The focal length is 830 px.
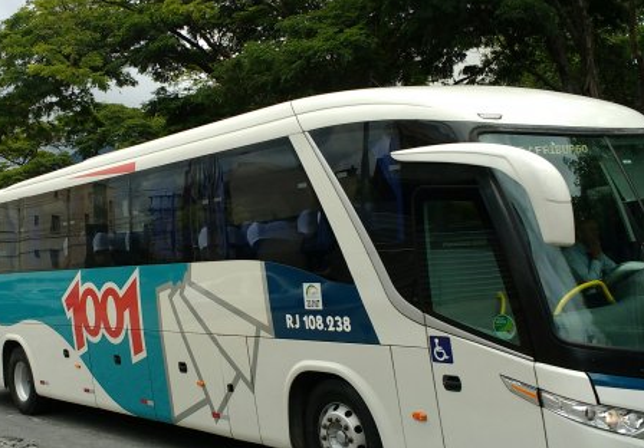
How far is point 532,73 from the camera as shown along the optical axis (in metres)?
16.8

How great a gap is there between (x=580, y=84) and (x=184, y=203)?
1000cm

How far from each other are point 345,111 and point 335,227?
881 mm

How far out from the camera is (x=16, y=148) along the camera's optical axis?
26.8 m

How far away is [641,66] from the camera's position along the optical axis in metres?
13.8

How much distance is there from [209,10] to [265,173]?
13.4 meters

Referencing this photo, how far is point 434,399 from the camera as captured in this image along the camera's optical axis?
5.45 m

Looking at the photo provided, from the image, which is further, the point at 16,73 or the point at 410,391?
the point at 16,73

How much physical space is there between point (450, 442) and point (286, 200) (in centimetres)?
240

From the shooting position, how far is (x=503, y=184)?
16.8 ft

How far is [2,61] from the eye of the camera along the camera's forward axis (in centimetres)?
2447

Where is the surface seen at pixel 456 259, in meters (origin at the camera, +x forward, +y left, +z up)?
(5.39, -0.88, -0.23)

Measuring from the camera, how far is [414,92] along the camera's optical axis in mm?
5997

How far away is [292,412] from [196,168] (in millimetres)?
2514

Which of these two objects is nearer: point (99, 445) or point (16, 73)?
point (99, 445)

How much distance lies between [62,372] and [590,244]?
7226mm

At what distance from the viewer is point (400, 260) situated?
18.8 ft

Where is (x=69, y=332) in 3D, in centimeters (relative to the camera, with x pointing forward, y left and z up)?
(991, 298, -129)

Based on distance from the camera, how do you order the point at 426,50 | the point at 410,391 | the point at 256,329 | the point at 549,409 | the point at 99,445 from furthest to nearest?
the point at 426,50
the point at 99,445
the point at 256,329
the point at 410,391
the point at 549,409

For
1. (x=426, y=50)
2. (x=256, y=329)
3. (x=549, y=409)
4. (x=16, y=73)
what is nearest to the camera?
(x=549, y=409)

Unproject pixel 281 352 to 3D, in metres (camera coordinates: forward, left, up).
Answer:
(6.71, 0.33, -1.04)

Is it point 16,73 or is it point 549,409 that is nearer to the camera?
point 549,409

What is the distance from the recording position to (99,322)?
9274 millimetres
